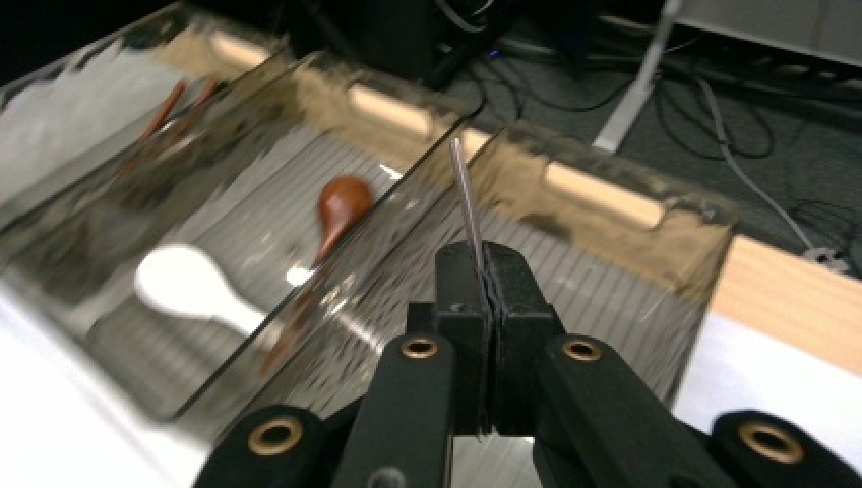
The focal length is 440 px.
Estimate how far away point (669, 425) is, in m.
0.05
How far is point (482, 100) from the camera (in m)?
1.51
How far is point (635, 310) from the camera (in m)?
0.30
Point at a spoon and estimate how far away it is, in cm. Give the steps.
Location: (183, 289)
Opposite edges: (194, 318), (210, 259)
Apparent size = √((210 - 194)² + (318 - 259)²) = 61 px
Physical size ≈ 4.3 cm
Distance = focal length × physical size / apparent size = 440 × 4.3 / 61 = 31.0 cm
